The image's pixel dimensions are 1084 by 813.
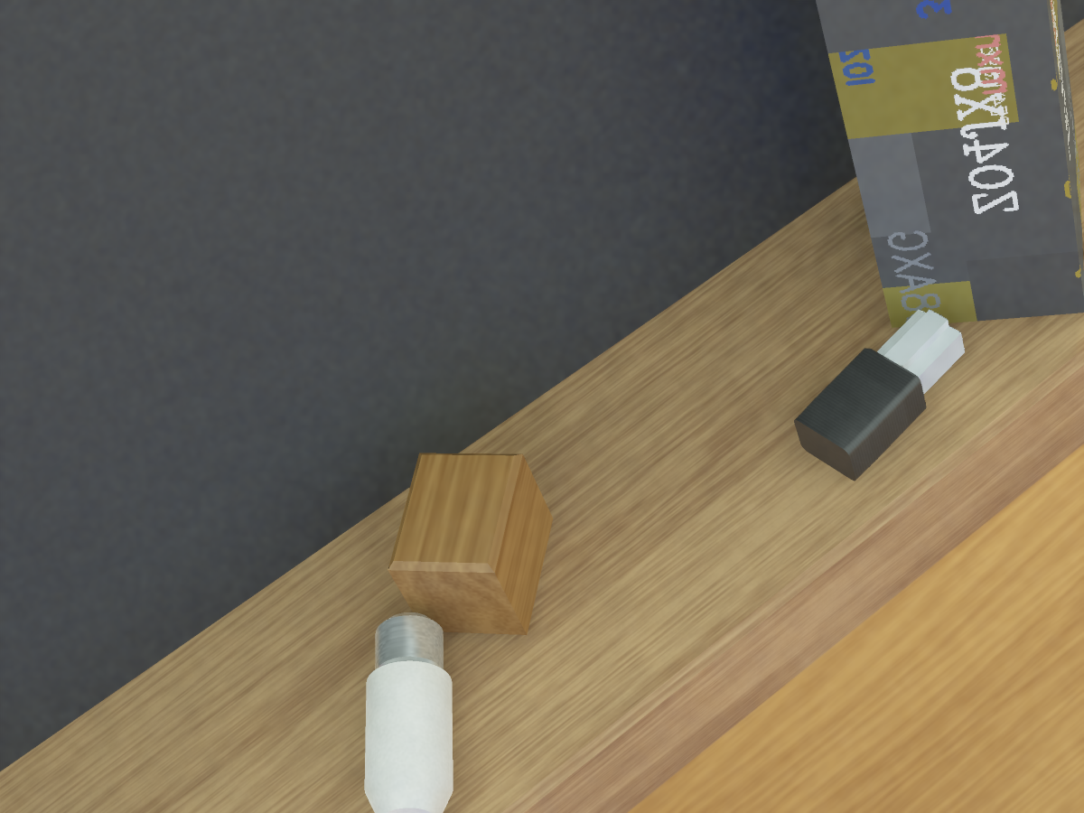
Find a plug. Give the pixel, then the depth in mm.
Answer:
[408, 719], 445 mm

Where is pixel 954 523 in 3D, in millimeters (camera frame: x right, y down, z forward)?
(88, 25, 482)

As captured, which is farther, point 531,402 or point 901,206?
point 531,402

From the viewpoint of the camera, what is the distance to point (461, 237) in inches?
18.26

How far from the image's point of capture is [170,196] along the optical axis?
16.40 inches

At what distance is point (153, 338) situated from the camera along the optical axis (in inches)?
17.13

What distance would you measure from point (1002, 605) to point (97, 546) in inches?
33.25

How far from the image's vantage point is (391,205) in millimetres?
448

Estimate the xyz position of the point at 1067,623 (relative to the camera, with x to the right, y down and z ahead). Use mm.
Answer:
(281, 116, 1212)

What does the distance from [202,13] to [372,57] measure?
0.039 meters

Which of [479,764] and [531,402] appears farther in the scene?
[531,402]

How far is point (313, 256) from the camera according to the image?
44.5cm

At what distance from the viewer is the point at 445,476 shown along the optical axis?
0.466 m

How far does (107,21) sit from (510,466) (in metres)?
0.129

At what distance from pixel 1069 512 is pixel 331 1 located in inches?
36.02

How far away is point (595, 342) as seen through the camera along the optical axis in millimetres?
507

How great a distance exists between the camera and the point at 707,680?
0.460 m
